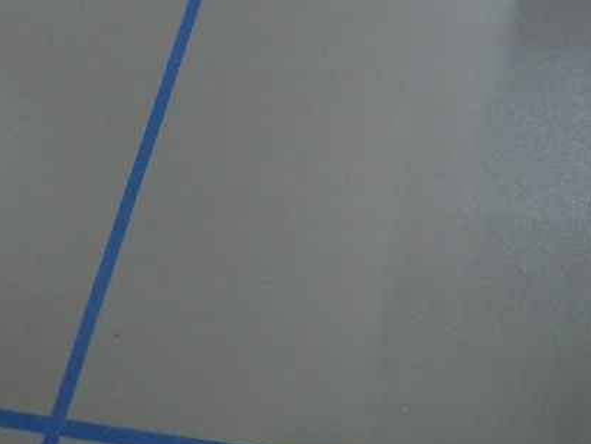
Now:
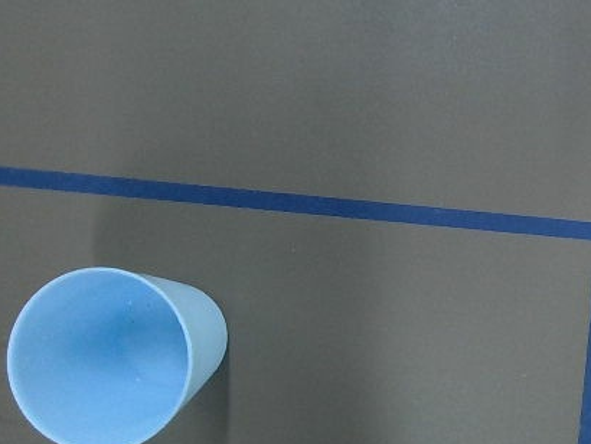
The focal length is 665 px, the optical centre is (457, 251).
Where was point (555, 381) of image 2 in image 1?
out of view
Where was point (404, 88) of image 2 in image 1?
[550, 370]
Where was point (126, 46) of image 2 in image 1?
[296, 327]
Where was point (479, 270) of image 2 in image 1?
out of view
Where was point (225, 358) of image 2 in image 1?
out of view
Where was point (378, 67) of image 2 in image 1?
[524, 348]
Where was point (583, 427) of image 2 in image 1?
out of view
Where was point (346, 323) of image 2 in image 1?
out of view
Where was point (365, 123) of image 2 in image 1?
[511, 403]
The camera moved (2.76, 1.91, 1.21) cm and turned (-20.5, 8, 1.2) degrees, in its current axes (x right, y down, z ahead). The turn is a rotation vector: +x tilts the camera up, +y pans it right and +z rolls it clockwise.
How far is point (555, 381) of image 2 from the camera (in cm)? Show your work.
Same point in image 1: out of view, so can't triangulate
Estimated depth ≈ 36.6 cm
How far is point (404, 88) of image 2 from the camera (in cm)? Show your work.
Same point in image 1: (550, 370)
Lens distortion: small
Without the rotation = (550, 370) rotated by (20.5, -8, -1.2) degrees = (456, 128)
Shift in x = 456 - 404 = 52 px
Pixels from centre = 456 - 457 = -1 px
Depth = (focal length × move right - pixels from centre × move ahead) / shift = (665 × 2.76 - (-1) × 1.21) / 52 = (1835.4 - (-1.21)) / 52 = 1836.61 / 52 = 35.3 cm
